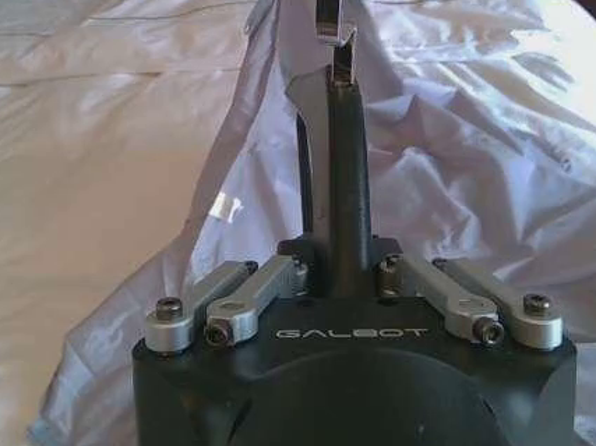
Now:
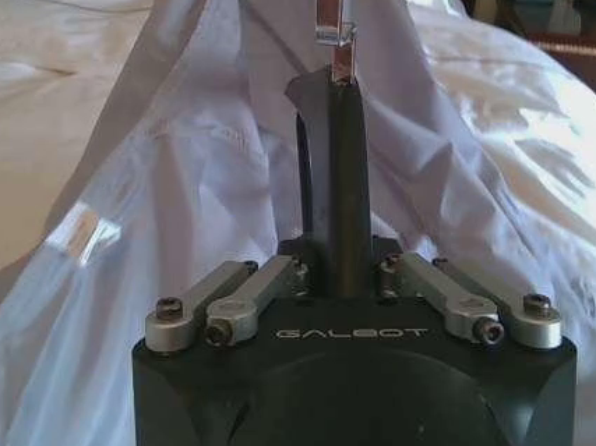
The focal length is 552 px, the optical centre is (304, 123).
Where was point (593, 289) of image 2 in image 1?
[569, 154]
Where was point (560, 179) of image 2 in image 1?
[547, 80]
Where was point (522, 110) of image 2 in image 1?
[513, 32]
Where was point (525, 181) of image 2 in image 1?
[519, 88]
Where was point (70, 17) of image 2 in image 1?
[145, 29]
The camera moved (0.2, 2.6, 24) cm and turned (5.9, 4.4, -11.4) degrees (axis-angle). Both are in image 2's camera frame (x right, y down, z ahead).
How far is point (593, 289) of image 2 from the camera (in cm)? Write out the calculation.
In image 1: (569, 154)
Lens distortion: small
Without the rotation = (569, 154) rotated by (-5.9, -4.4, 11.4) degrees = (506, 256)
Parallax in x = 506 − 593 = -87 px
Pixels from centre = 506 − 304 = 202 px
Depth = (focal length × move right − pixels from centre × move ahead) ÷ parallax = (552 × 0.2 − 202 × 24) ÷ (-87) = (110.4 − 4848) ÷ (-87) = -4737.6 ÷ (-87) = 54.5 cm
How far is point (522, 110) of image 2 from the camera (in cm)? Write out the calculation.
In image 1: (513, 32)
Lens distortion: small
Without the rotation = (513, 32) rotated by (-5.9, -4.4, 11.4) degrees = (472, 128)
Parallax in x = 472 − 522 = -50 px
Pixels from centre = 472 − 304 = 168 px
Depth = (focal length × move right − pixels from centre × move ahead) ÷ parallax = (552 × 0.2 − 168 × 24) ÷ (-50) = (110.4 − 4032) ÷ (-50) = -3921.6 ÷ (-50) = 78.4 cm
